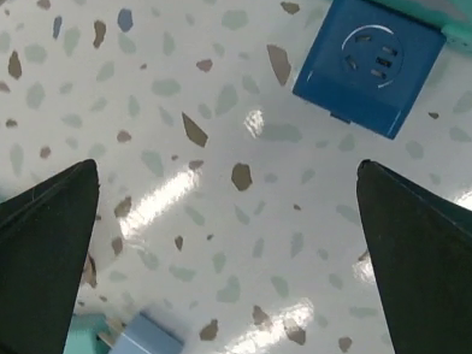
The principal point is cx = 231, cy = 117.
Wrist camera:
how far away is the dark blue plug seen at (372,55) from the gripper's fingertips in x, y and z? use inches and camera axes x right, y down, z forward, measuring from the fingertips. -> [2.9, -1.9, 3.5]
